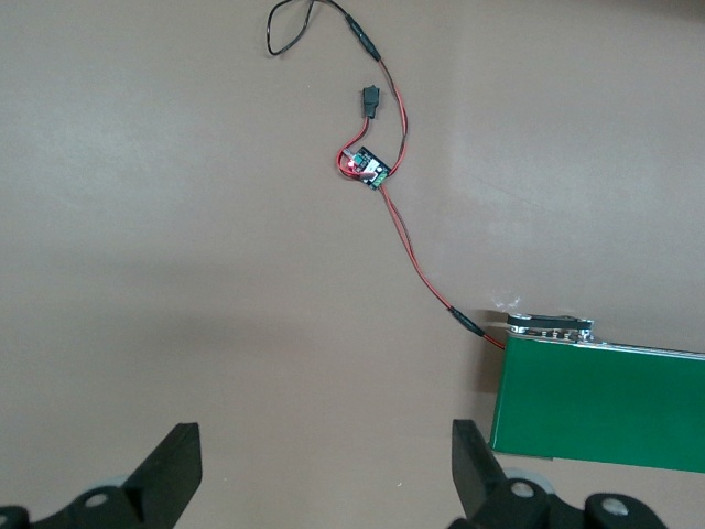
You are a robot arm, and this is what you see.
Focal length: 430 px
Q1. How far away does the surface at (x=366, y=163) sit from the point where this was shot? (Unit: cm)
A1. 55.1 cm.

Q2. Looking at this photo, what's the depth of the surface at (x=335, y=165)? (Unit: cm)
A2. Its depth is about 56.1 cm.

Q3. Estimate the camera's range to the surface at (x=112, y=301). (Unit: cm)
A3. Close to 57.8 cm.

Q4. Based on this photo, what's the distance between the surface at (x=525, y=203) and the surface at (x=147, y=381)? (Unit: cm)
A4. That's roughly 57.4 cm.

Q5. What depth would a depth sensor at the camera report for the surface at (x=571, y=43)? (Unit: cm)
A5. Depth: 54.6 cm.

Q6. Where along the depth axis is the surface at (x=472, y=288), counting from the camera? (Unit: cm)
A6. It's about 58.2 cm away.

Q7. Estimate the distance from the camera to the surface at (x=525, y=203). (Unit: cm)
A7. I'd estimate 56.9 cm.

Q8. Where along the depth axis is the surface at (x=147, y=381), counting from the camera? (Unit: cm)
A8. Somewhere near 59.2 cm.

